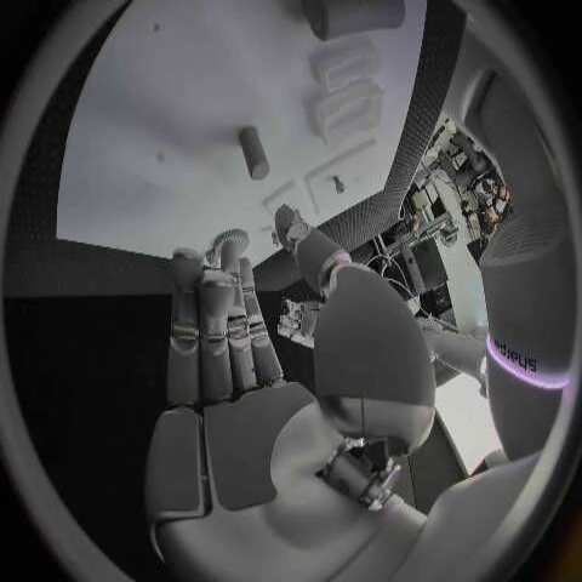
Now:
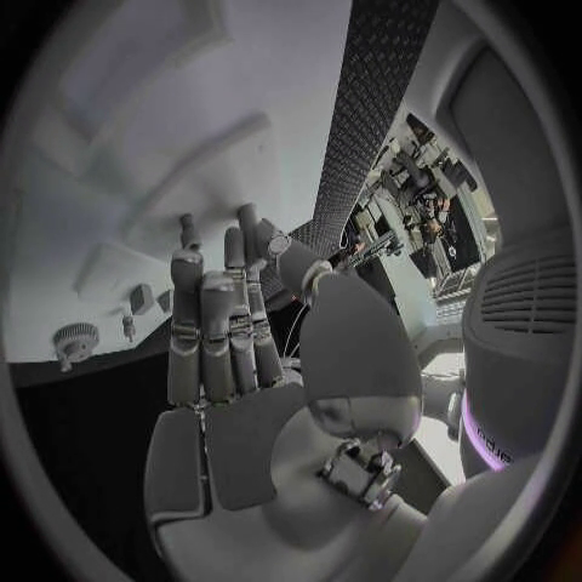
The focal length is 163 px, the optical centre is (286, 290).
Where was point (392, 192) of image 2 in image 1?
[450, 174]
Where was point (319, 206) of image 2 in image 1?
[389, 178]
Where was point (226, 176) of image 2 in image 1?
[355, 161]
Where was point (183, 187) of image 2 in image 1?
[340, 163]
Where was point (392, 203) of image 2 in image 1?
[450, 185]
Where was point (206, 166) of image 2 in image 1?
[351, 156]
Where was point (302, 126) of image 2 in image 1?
[387, 142]
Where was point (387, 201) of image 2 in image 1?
[445, 184]
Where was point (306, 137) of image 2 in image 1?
[387, 146]
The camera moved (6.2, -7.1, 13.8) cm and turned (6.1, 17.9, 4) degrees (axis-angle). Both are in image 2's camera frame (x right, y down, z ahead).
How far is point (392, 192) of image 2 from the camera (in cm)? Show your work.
In image 1: (450, 174)
Lens distortion: too large to triangulate
Depth by eye ≈ 196.1 cm
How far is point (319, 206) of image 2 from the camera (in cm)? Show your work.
In image 1: (389, 178)
Lens distortion: too large to triangulate
Depth by eye ≈ 22.1 cm
